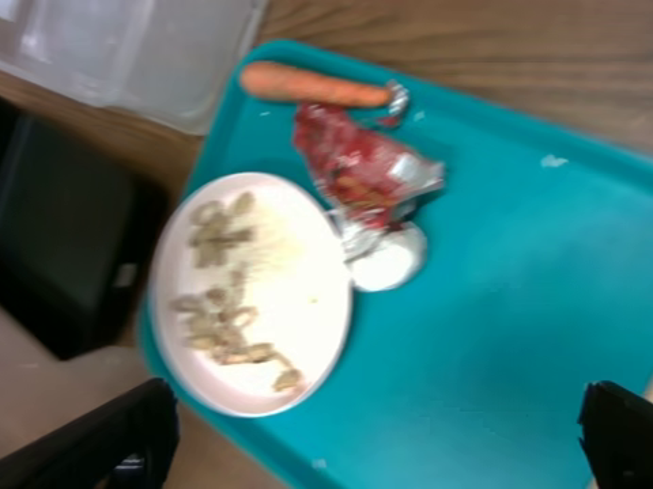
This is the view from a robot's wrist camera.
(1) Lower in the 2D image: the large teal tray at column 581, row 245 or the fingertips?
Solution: The fingertips.
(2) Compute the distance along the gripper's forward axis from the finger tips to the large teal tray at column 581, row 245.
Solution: 0.174 m.
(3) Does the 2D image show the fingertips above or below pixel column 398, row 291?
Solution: Below.
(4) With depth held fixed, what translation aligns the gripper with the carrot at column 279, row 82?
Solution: Left 0.078 m; up 0.043 m.
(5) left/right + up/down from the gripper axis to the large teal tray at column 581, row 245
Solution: Right 0.123 m; down 0.042 m.
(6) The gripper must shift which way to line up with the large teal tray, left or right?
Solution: Right.
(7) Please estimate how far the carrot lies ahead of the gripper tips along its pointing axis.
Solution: 0.282 m.
